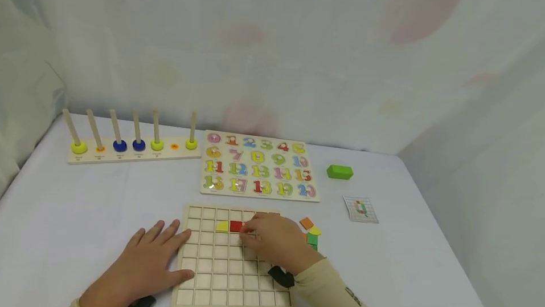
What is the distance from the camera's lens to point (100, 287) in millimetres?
343

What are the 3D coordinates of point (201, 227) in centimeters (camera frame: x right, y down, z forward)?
(-14.9, 17.2, 54.3)

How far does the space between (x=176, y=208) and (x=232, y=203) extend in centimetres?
12.4

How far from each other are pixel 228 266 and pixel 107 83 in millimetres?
567

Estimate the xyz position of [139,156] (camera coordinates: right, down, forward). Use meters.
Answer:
(-0.319, 0.007, 0.616)

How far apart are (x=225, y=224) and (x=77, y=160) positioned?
1.210 ft

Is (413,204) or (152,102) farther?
(413,204)

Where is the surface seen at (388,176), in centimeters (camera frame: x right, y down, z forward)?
(34.3, 7.7, 83.2)

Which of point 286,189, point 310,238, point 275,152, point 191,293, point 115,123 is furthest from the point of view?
point 275,152

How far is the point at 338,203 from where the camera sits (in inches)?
27.84

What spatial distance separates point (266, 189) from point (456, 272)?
1.581ft

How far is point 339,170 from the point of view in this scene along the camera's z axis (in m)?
0.767

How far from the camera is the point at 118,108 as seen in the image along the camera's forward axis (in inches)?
28.03

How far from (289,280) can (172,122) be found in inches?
22.25

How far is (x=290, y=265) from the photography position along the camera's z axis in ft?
1.435

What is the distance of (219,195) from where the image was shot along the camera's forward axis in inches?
24.10

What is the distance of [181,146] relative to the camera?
668 mm

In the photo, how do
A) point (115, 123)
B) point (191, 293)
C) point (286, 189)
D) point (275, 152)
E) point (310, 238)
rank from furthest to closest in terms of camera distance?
point (275, 152) → point (286, 189) → point (310, 238) → point (115, 123) → point (191, 293)

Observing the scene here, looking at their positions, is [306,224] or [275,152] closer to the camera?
[306,224]

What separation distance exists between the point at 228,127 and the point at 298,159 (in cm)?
22.8

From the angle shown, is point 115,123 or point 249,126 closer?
point 115,123

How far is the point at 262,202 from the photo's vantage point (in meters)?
0.639

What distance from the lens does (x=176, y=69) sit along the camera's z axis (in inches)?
24.59
